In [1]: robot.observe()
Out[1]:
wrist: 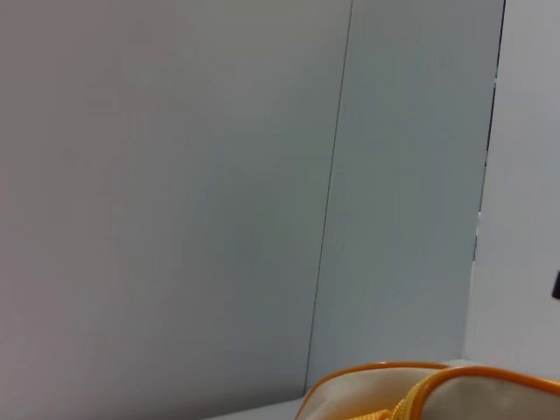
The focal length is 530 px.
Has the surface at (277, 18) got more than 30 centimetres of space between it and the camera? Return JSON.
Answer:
{"answer": true}
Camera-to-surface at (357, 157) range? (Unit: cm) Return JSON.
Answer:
{"answer_cm": 68.6}
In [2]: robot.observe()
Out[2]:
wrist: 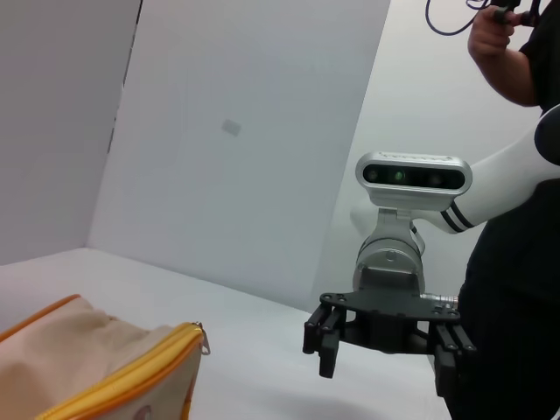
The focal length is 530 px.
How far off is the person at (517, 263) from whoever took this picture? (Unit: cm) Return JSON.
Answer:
{"answer_cm": 83.9}
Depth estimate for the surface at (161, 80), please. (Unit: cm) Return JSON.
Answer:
{"answer_cm": 90.0}
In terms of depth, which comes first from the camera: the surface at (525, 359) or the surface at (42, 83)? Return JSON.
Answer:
{"answer": "surface at (42, 83)"}
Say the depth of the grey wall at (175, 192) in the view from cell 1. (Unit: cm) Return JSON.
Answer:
{"answer_cm": 50.6}
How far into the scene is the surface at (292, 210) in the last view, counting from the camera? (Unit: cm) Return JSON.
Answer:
{"answer_cm": 88.1}
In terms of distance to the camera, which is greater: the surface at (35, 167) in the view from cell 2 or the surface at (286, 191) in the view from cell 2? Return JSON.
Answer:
{"answer": "surface at (286, 191) in the view from cell 2"}
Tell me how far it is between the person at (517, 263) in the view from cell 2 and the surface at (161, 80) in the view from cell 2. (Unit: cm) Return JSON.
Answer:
{"answer_cm": 64.5}
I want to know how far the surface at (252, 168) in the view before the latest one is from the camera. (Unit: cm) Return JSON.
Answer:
{"answer_cm": 56.6}
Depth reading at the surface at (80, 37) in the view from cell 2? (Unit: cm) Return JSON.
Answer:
{"answer_cm": 75.7}
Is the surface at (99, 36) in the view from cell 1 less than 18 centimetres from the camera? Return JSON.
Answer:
{"answer": false}
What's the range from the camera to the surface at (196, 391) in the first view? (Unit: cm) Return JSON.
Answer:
{"answer_cm": 53.4}
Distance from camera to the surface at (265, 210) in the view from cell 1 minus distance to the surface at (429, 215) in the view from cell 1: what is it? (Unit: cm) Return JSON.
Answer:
{"answer_cm": -23.8}
